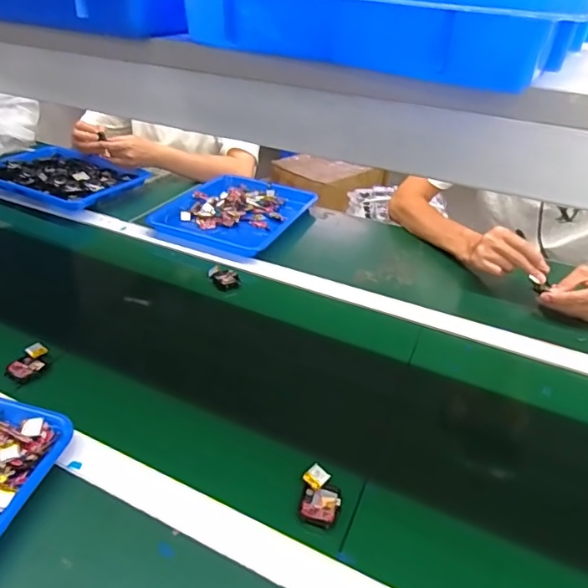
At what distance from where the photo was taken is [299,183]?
2330 mm

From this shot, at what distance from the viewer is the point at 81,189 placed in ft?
3.23

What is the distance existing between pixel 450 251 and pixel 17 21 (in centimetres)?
77.8

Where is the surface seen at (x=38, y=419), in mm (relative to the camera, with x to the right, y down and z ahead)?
(-262, 127, 530)

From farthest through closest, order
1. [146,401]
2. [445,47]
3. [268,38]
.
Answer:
[146,401] > [268,38] > [445,47]

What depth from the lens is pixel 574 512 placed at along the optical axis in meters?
1.02

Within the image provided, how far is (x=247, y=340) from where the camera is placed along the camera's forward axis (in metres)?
1.29

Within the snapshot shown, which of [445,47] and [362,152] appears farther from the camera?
[362,152]

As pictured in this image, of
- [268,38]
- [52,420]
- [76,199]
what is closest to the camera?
[268,38]

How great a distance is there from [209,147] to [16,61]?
0.91 meters

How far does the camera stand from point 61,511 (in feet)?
1.61

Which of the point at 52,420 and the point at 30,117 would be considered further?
the point at 30,117

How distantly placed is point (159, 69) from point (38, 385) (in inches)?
17.77

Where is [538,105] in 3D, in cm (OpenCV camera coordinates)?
(11.8, -9.1, 24.9)

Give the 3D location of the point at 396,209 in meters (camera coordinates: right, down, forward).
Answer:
(0.205, -0.172, 1.039)

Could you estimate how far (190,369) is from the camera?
128.2cm

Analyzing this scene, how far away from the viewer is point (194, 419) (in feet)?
2.53

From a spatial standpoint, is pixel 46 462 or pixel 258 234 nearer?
pixel 46 462

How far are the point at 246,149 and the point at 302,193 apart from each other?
0.677 feet

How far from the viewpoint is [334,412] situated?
131.8cm

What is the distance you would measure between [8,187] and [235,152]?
0.49 metres

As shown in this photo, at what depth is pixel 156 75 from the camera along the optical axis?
321 mm

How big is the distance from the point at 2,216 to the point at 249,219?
23.34 inches
